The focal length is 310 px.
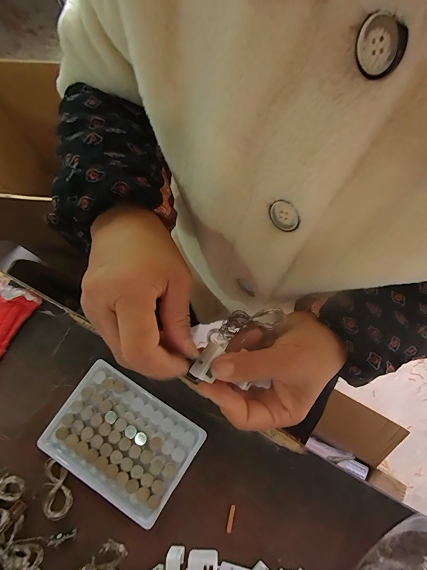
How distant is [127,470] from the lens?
0.911 feet

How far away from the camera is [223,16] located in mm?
166

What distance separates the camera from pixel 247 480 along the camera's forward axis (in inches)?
11.19

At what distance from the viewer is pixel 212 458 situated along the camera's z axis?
28.7cm

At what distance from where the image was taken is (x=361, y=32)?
0.15m

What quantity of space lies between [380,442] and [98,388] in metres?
0.75

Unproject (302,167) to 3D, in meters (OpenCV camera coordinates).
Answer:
(0.053, -0.069, 0.186)

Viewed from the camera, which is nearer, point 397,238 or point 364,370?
point 397,238

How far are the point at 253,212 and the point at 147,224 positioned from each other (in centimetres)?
7.7

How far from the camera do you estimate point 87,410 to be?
11.72 inches

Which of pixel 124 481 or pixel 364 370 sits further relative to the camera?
pixel 124 481

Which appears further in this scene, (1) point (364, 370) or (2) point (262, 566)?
(2) point (262, 566)

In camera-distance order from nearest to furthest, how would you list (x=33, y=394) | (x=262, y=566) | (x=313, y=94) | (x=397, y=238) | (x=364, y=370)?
(x=313, y=94) → (x=397, y=238) → (x=364, y=370) → (x=262, y=566) → (x=33, y=394)

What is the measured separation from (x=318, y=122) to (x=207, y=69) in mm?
72

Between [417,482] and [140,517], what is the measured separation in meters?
0.98

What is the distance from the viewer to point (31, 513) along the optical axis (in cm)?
27.7

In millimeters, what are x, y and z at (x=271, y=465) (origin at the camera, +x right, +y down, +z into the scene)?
(56, 173, 288)

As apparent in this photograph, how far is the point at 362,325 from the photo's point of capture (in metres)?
0.23

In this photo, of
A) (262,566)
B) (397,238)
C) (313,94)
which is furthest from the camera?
(262,566)

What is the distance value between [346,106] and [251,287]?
0.17 metres

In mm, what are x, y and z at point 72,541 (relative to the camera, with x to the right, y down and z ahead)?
(-125, 229, 273)

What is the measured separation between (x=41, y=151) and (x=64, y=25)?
32.44 inches

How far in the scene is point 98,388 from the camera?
307 mm
